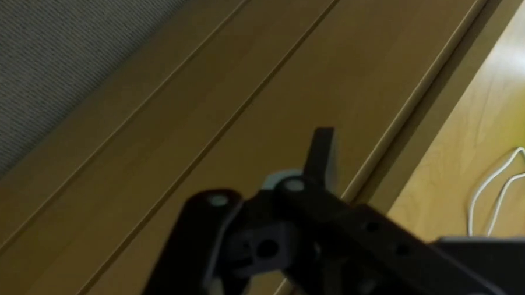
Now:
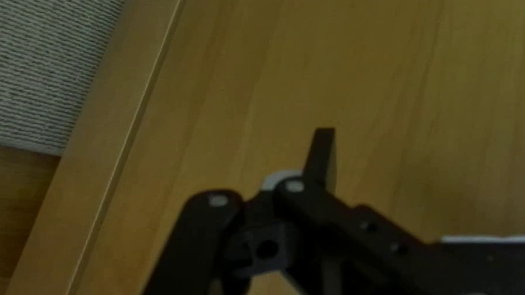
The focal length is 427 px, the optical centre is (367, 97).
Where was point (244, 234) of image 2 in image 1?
on the gripper
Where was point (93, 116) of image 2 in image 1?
[34, 164]
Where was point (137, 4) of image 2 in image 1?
[111, 89]
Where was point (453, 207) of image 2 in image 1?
out of view
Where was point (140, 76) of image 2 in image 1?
[78, 156]
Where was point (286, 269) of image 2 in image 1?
on the gripper
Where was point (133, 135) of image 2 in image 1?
[48, 204]
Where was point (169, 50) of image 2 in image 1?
[105, 150]
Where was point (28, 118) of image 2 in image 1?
out of view
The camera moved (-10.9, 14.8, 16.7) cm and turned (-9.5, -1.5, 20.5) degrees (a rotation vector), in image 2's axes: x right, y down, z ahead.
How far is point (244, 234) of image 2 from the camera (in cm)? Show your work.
In image 1: it moves with the camera, so can't triangulate
Depth: about 10.8 cm
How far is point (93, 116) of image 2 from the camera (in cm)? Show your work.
In image 1: (34, 164)
Lens distortion: small
Without the rotation = (34, 164) rotated by (9.5, 1.5, -20.5) degrees = (92, 198)
Parallax in y = 198 - 116 = 82 px
Pixels from centre = 198 - 97 = 101 px
Depth = (focal length * move down - pixels from centre * move ahead) / parallax = (427 * 14.8 - 101 * 16.7) / 82 = (6319.6 - 1686.7) / 82 = 4632.9 / 82 = 56.5 cm
